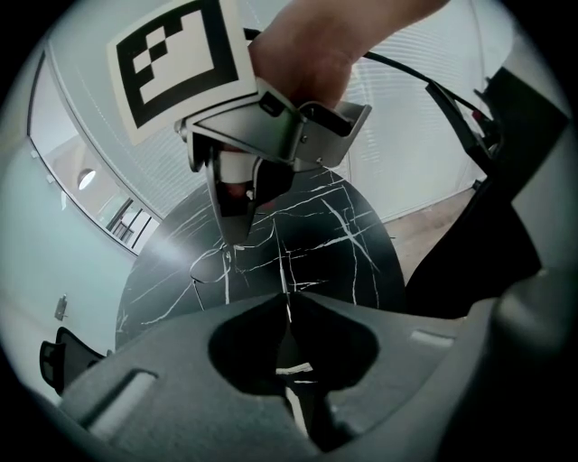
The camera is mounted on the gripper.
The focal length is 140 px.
distance camera the surface at <326, 183>
(1) 22.6cm (2) 41.1cm

1

i need the depth for the surface at <206, 291>
(1) 30.8cm (2) 18.0cm

2

Which is the far one, the surface at <205, 189> or the surface at <354, 234>?
(1) the surface at <205, 189> (2) the surface at <354, 234>

1

Tell me the distance between the camera and the surface at <198, 217>.
(1) 33.9cm (2) 3.3cm (3) 15.5cm (4) 7.1cm

1

ok so the surface at <285, 152> and the surface at <169, 147>, which one is further away from the camera in this shot
(1) the surface at <169, 147> (2) the surface at <285, 152>

1

